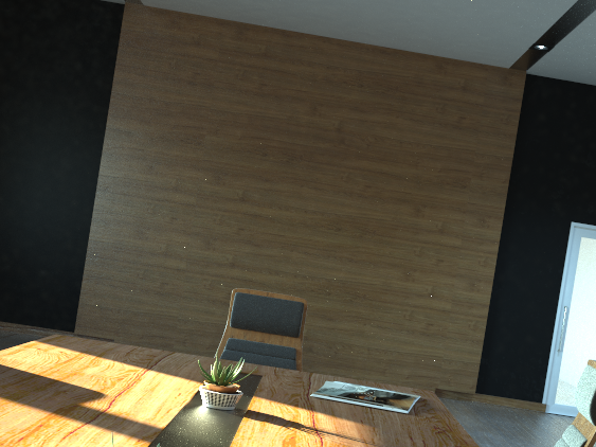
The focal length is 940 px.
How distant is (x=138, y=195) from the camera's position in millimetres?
10346

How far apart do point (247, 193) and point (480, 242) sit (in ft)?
8.57

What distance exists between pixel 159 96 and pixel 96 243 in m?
1.72

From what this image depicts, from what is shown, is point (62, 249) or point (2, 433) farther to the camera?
point (62, 249)

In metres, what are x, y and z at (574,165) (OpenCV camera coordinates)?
(3.09, -0.65, 10.35)

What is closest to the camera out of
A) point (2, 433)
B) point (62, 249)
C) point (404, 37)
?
point (2, 433)

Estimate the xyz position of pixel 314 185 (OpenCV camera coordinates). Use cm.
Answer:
(19, -41, 1031)

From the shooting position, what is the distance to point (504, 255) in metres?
10.3

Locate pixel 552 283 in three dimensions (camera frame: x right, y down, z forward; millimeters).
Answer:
(2846, 667, 10313)

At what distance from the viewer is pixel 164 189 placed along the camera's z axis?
10347 mm

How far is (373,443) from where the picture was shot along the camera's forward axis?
2887 mm

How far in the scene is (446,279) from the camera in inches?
403

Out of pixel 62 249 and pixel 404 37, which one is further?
pixel 62 249

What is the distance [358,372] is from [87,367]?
6.89m

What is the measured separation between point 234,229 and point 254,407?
7.12 meters

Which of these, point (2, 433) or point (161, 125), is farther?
point (161, 125)

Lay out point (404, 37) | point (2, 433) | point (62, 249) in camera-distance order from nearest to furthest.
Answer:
1. point (2, 433)
2. point (404, 37)
3. point (62, 249)

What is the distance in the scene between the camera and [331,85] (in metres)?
10.3

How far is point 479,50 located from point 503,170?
137cm

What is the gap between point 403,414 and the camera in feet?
11.6

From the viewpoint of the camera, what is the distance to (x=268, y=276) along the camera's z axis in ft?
33.7

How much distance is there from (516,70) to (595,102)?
98 cm

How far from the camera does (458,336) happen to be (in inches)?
402
